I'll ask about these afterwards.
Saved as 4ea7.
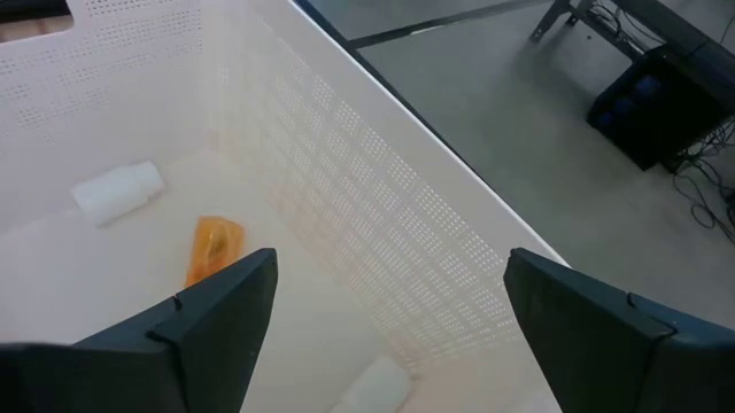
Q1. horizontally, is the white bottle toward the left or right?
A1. left

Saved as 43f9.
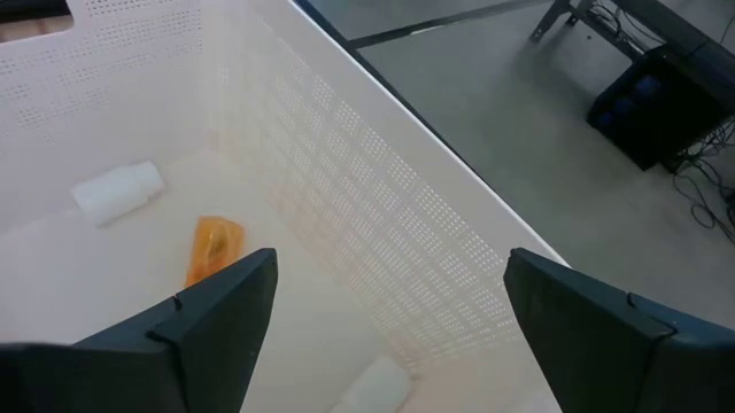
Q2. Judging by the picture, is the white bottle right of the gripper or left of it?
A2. left

